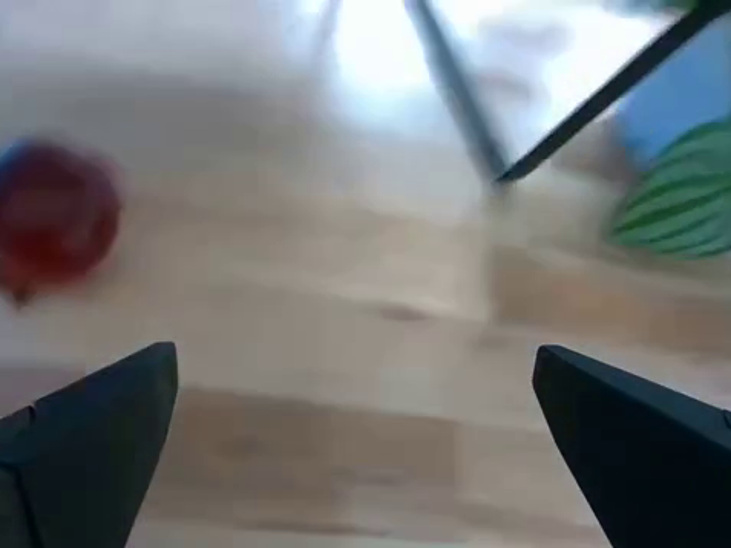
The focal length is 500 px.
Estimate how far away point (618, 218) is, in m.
0.21
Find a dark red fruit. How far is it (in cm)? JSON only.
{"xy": [42, 215], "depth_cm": 14.9}
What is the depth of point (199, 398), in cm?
17.7
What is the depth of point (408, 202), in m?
0.23
